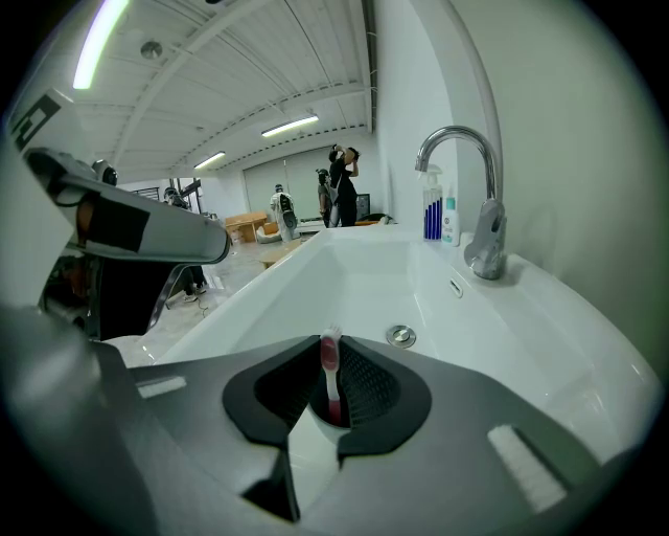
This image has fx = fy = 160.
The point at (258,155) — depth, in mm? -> 4211 millimeters.
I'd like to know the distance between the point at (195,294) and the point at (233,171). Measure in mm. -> Straight line: 4362 millimeters.
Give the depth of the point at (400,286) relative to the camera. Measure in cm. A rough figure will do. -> Roughly 48 centimeters from the viewpoint.
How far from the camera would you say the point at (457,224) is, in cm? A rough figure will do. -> The depth is 35 centimeters.
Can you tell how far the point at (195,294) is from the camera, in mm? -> About 2372 millimeters.
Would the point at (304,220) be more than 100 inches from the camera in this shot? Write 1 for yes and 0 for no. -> 1
